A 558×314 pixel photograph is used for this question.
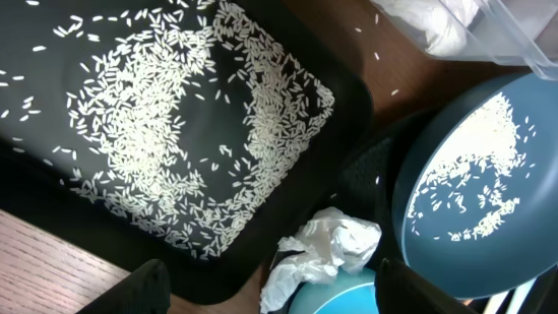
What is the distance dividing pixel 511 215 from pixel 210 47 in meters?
0.31

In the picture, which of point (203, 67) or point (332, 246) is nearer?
point (203, 67)

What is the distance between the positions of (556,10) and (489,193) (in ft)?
0.52

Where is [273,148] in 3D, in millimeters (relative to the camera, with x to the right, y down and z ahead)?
(-4, -6, 247)

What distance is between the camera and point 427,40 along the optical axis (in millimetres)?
244

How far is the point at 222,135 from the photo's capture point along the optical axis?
0.23 metres

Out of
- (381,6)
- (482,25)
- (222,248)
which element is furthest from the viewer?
(222,248)

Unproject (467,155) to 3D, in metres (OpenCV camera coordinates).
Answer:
(0.158, -0.001, 0.278)

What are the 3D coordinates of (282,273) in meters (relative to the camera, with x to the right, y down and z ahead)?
(0.002, 0.089, 0.250)

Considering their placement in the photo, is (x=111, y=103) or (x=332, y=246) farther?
(x=332, y=246)

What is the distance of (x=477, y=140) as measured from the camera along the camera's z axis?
0.905 ft

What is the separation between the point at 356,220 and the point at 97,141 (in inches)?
7.57

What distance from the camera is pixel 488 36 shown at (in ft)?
0.65

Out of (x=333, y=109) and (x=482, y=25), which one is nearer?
(x=482, y=25)

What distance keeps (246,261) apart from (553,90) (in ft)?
0.89

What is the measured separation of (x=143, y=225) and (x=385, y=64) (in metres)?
0.22

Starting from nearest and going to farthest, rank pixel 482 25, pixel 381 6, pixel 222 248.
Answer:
pixel 482 25
pixel 381 6
pixel 222 248

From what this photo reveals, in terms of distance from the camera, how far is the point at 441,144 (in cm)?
21.2

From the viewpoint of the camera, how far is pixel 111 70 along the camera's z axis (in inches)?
8.07

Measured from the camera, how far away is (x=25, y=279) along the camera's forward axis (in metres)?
0.23

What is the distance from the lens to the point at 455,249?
314 mm

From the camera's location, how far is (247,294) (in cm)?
27.8

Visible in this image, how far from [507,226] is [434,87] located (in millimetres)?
159
